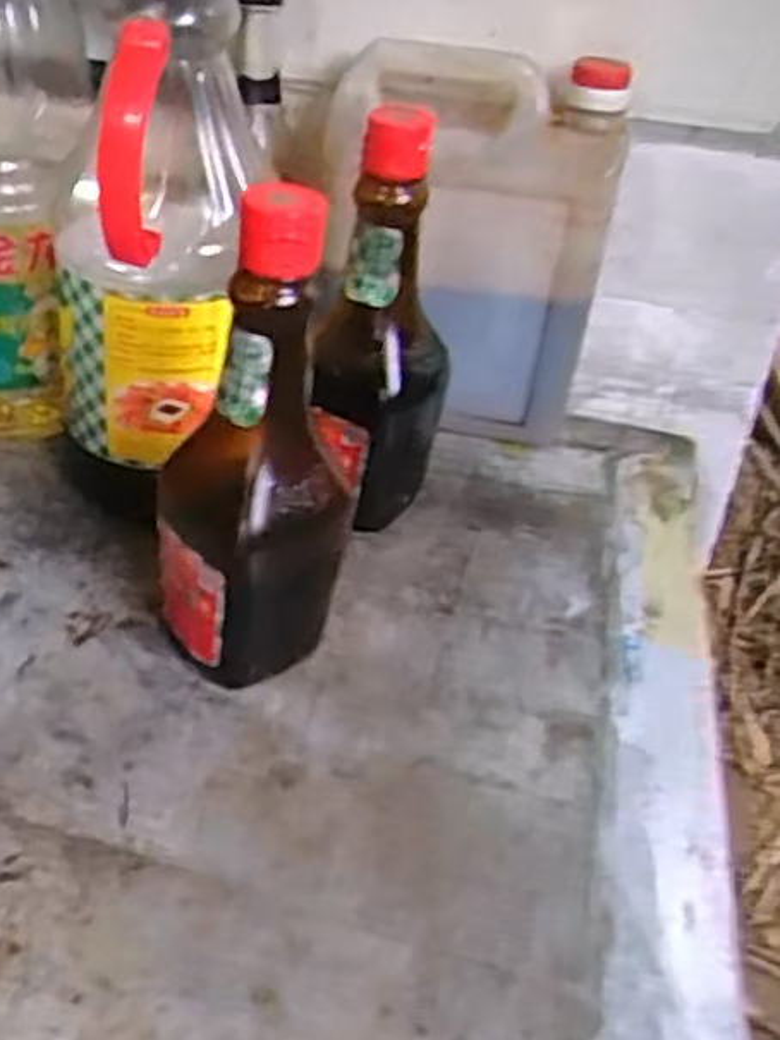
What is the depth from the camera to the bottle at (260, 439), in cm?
41.2
